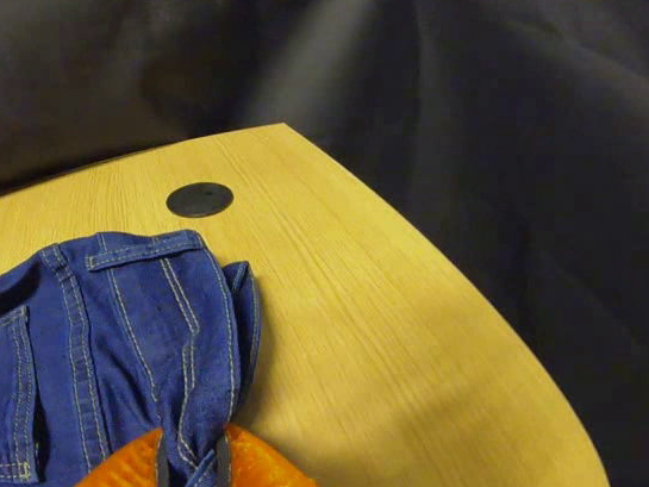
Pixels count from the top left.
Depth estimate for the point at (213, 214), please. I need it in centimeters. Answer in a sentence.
The point at (213, 214) is at a depth of 31.0 cm.
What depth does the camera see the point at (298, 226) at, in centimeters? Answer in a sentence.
The point at (298, 226) appears at a camera distance of 30.7 cm.
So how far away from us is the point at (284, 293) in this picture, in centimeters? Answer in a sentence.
From the lens, the point at (284, 293) is about 24.4 cm away.
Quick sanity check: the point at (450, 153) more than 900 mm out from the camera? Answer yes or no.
no
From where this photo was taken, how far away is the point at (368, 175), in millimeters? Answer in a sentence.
Measured from the camera, the point at (368, 175) is 611 mm away.
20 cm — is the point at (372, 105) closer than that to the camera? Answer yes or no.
no
